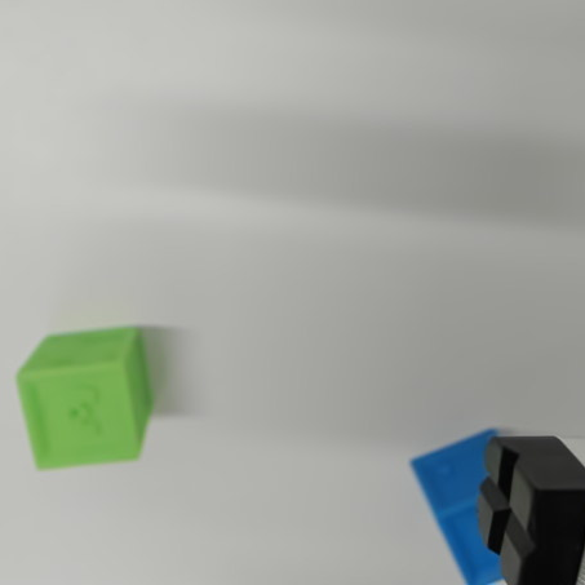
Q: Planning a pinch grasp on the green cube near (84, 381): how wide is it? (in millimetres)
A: Probably around 69 mm.
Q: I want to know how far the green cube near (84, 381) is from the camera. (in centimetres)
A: I'd estimate 32.6 cm.
